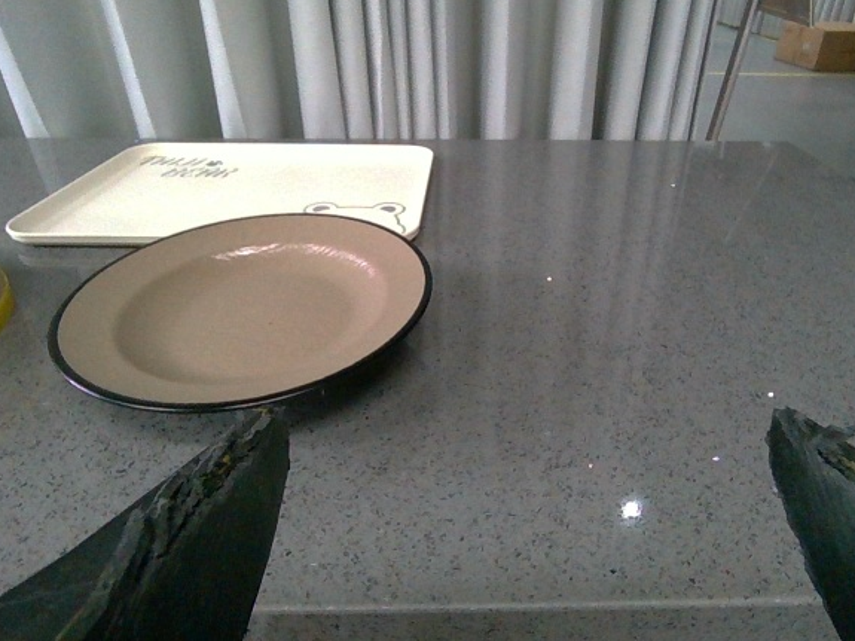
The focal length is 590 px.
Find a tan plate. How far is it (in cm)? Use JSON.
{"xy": [237, 313], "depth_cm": 39.8}
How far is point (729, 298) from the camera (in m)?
0.459
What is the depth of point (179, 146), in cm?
76.8
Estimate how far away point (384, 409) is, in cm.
34.4
